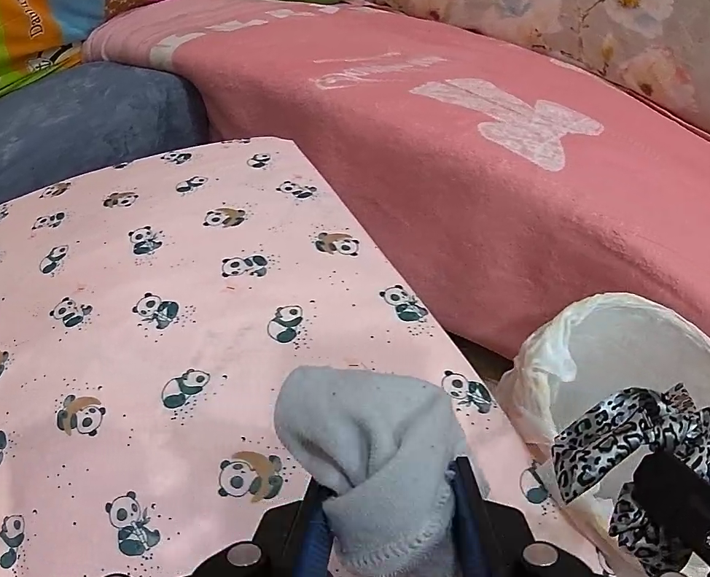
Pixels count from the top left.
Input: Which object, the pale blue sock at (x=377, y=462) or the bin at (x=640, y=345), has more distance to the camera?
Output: the bin
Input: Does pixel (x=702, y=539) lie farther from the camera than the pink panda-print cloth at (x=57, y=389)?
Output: no
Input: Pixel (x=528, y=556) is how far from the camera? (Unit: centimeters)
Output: 6.4 cm
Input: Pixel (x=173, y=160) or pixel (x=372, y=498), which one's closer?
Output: pixel (x=372, y=498)
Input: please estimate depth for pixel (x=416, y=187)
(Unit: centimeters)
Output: 49.0 cm
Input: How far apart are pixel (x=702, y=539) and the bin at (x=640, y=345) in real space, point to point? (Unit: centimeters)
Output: 32.9 cm
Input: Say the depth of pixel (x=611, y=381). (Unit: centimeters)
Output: 38.7 cm
